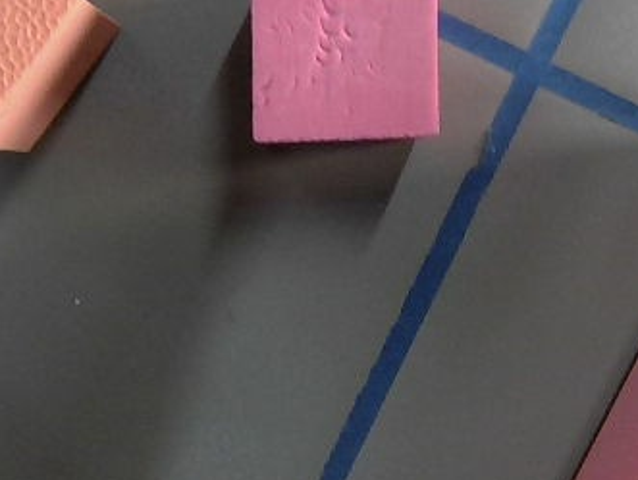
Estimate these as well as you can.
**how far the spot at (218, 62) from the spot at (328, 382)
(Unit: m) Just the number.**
0.130

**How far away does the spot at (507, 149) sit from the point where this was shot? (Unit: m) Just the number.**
0.342

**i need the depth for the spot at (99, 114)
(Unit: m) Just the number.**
0.340

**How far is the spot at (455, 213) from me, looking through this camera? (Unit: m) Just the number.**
0.344

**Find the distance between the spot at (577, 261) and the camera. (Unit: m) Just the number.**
0.346

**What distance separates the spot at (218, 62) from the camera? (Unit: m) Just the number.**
0.338

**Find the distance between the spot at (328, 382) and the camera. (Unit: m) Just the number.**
0.349

